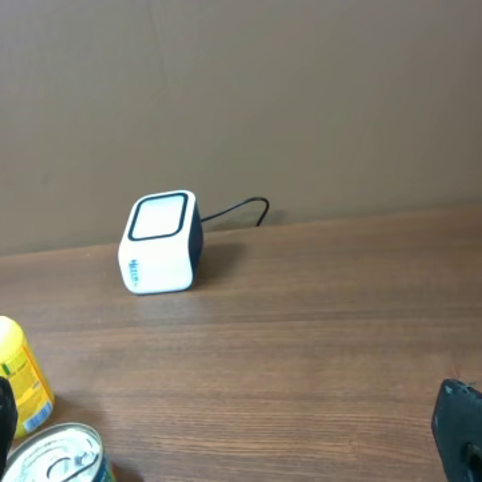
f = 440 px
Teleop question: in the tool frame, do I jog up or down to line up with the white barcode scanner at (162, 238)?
down
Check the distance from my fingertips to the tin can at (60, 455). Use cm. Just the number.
25.5
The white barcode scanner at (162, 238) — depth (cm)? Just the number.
51.9
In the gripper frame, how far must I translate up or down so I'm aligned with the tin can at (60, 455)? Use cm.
18.5 down
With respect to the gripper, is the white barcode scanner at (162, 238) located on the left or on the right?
left
